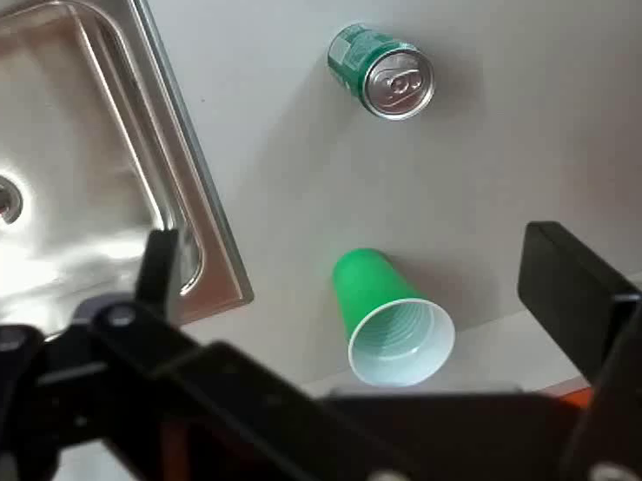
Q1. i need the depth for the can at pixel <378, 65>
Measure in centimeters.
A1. About 45.6 cm.

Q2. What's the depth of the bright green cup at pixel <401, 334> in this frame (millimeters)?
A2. About 578 mm.

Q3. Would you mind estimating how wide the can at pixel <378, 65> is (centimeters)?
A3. About 5.4 cm.

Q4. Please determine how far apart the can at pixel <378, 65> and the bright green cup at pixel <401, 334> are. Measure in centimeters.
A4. About 26.0 cm.

